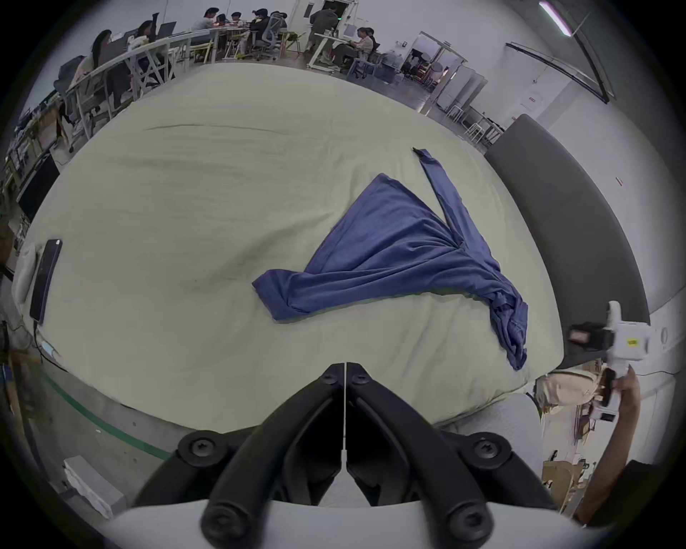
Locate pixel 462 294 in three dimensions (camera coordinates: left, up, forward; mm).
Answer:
(-232, -38, 353)

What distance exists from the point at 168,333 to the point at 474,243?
59.7 centimetres

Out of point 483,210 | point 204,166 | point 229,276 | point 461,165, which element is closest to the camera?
point 229,276

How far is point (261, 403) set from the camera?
0.600 feet

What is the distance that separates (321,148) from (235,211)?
257 mm

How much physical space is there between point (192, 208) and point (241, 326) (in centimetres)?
19.8

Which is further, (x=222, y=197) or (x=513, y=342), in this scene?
(x=513, y=342)

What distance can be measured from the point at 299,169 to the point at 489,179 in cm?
103.1

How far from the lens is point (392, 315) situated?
11.10 inches

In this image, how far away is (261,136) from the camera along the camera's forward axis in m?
0.356

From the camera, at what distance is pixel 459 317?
32.8 cm

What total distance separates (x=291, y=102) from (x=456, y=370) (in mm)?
809

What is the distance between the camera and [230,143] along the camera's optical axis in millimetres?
321

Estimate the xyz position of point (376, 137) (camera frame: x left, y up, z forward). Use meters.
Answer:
(-0.100, 0.414, 0.517)

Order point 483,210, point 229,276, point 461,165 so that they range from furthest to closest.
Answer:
point 461,165 → point 483,210 → point 229,276

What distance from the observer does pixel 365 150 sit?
454mm

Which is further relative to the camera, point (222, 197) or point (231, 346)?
point (222, 197)

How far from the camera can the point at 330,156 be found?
1.292ft

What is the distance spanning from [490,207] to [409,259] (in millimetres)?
599

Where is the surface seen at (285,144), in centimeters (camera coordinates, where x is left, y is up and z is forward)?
(12.3, 27.8, 36.7)

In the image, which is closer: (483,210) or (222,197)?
(222,197)

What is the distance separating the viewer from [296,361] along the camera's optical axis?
0.216 metres

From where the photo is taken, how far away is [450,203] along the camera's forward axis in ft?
1.586
